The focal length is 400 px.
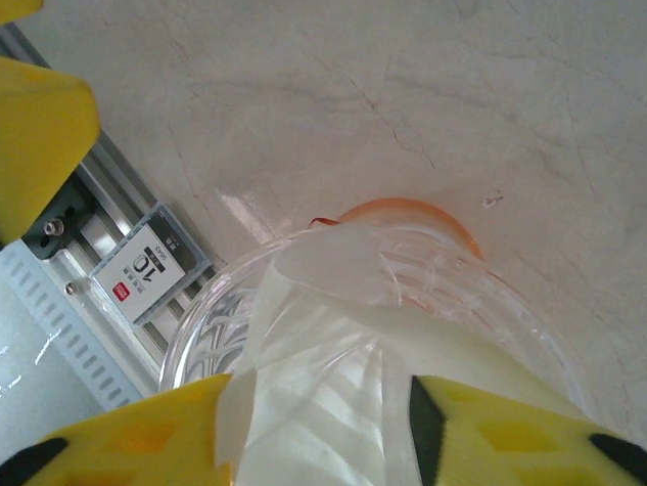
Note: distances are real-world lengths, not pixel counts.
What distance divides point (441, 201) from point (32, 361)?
0.356 meters

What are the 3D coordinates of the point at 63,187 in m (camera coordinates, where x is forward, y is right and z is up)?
(0.292, -0.192, 0.041)

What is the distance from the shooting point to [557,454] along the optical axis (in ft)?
0.193

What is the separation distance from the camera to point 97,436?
0.064 meters

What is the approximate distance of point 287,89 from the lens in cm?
25.1

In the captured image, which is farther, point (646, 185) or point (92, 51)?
point (92, 51)

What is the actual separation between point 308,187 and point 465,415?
202mm

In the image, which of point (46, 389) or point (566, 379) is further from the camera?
point (46, 389)

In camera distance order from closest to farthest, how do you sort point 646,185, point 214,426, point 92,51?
point 214,426, point 646,185, point 92,51

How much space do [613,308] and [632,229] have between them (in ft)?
0.147

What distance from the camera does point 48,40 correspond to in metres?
0.288

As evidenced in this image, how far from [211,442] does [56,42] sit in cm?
33.0

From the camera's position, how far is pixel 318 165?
254mm

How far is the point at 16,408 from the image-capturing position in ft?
1.143

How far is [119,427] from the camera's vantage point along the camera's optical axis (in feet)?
0.225

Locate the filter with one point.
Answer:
[324, 335]

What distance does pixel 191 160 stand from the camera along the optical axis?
0.274 m

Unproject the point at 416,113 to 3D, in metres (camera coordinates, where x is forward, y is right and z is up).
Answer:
(0.235, 0.054, 0.076)
